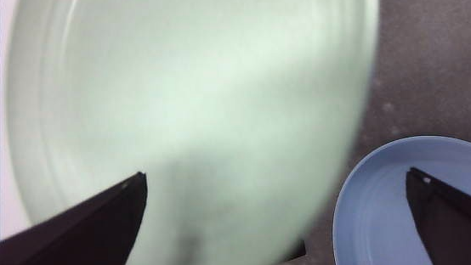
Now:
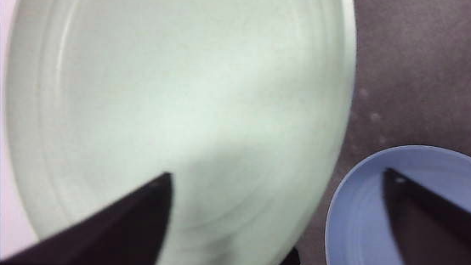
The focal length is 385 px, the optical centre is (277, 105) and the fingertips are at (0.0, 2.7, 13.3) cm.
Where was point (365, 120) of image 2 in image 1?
[377, 110]
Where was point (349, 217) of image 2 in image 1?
[358, 209]
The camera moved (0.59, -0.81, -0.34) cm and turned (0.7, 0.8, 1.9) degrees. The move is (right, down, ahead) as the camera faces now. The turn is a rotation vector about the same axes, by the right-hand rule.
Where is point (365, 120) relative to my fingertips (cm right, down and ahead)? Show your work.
Match in image 1: (377, 110)
Lens distortion: small
With the camera's turn undone = (377, 110) rotated by (-0.7, -0.8, -1.9) degrees = (371, 111)
Disparity in y = 111 − 120 = -9 px, too small to triangulate
Depth by eye ≈ 36.8 cm
Right of the camera = (x − centre x) × depth ÷ focal length = (365 − 277) × 36.8 ÷ 385 = 8.4 cm
Down from the camera = (y − centre y) × depth ÷ focal length = (120 − 105) × 36.8 ÷ 385 = 1.4 cm
From the fingertips = (right, down, depth) − fingertips = (8.4, 1.4, 36.8) − (0.0, 2.7, 13.3) = (8.4, -1.3, 23.5) cm
Is that point where the fingertips would close? no
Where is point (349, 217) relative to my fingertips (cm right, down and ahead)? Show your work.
Match in image 1: (358, 209)
Lens distortion: small
With the camera's turn undone = (358, 209) rotated by (-0.7, -0.8, -1.9) degrees = (356, 211)
Disparity in x = 356 − 349 = 7 px, too small to triangulate
Depth by eye ≈ 36.9 cm
Right of the camera = (x − centre x) × depth ÷ focal length = (349 − 277) × 36.9 ÷ 385 = 6.9 cm
Down from the camera = (y − centre y) × depth ÷ focal length = (217 − 105) × 36.9 ÷ 385 = 10.7 cm
From the fingertips = (right, down, depth) − fingertips = (6.9, 10.7, 36.9) − (0.0, 2.7, 13.3) = (6.9, 8.0, 23.6) cm
Is that point where the fingertips would close? no
